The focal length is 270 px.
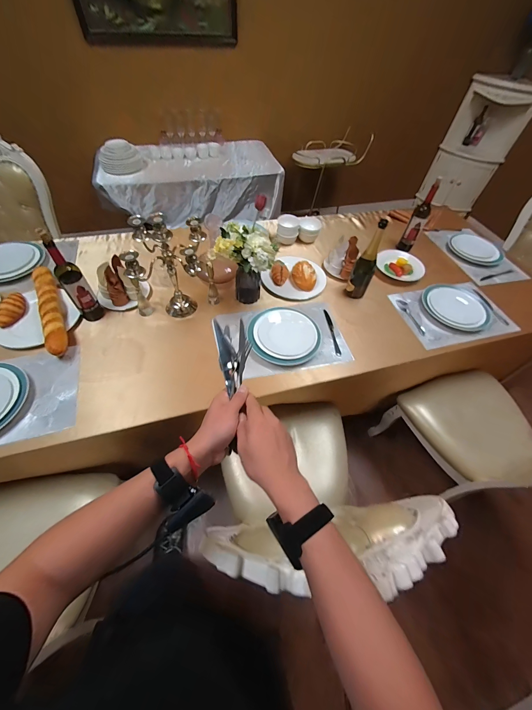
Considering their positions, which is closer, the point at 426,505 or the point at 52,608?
the point at 52,608

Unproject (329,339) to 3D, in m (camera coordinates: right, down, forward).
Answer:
(0.238, -0.058, 1.036)

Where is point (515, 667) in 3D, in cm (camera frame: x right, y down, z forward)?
(116.6, 145.7, 128.2)

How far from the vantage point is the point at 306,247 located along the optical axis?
141.6 cm

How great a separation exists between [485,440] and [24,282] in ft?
7.03

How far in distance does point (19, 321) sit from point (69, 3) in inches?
77.90

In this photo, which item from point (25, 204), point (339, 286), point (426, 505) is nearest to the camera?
point (426, 505)

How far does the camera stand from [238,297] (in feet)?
3.74

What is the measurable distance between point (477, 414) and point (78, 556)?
4.774ft

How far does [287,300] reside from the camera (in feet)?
3.88

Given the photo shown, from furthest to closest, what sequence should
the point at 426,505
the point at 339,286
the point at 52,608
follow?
the point at 339,286, the point at 426,505, the point at 52,608

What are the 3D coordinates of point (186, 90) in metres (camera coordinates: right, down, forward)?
(-0.583, -1.935, 2.011)

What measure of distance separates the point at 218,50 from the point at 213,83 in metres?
0.18

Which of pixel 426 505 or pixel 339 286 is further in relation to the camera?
pixel 339 286

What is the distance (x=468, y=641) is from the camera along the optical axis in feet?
4.27

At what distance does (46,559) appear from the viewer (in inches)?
11.48

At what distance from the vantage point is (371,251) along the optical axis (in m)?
1.03

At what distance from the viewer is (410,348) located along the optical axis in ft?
3.42

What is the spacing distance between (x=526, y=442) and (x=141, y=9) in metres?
3.13

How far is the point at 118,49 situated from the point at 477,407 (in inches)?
114.59

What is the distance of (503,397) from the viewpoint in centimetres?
127.5

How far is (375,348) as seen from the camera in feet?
3.44

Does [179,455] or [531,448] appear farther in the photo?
[531,448]
